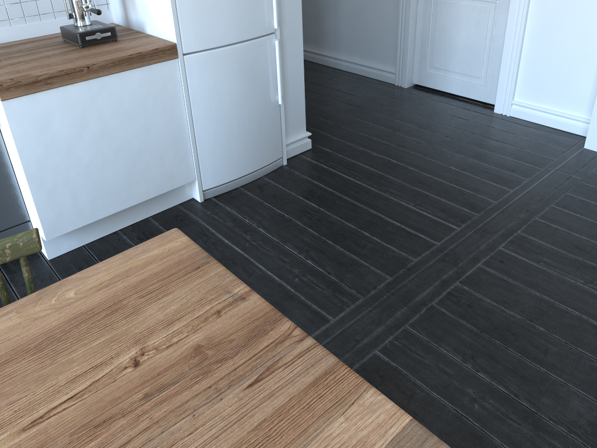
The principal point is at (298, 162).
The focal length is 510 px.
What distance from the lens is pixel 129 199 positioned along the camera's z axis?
2512mm

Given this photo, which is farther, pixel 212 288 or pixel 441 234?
pixel 441 234

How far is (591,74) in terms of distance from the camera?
3.22 m

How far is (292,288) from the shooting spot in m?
2.17

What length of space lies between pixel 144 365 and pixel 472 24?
3.51 m

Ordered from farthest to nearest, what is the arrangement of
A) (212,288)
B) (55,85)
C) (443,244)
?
(443,244)
(55,85)
(212,288)

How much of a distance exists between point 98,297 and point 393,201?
189 cm

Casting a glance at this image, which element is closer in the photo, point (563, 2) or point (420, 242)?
point (420, 242)

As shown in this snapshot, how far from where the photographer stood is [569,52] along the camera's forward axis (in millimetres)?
3269

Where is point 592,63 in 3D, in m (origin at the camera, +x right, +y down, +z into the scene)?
(1.83, -0.62, 3.19)

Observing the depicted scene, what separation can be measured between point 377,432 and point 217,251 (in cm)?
168

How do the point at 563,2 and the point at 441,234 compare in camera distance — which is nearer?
the point at 441,234

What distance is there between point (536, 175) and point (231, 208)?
173 centimetres

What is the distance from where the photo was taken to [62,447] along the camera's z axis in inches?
31.8

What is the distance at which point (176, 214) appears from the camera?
2.71 meters

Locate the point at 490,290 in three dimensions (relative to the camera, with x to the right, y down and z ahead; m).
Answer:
(0.79, 0.53, 2.11)

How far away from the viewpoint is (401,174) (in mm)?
3007

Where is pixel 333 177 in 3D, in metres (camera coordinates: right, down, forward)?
(0.20, 0.09, 3.00)

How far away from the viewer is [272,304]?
208 centimetres

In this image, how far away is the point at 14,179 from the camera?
2293 millimetres

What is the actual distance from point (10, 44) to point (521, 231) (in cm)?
263

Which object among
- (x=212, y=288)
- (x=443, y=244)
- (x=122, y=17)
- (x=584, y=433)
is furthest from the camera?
(x=122, y=17)

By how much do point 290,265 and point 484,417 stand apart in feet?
3.25
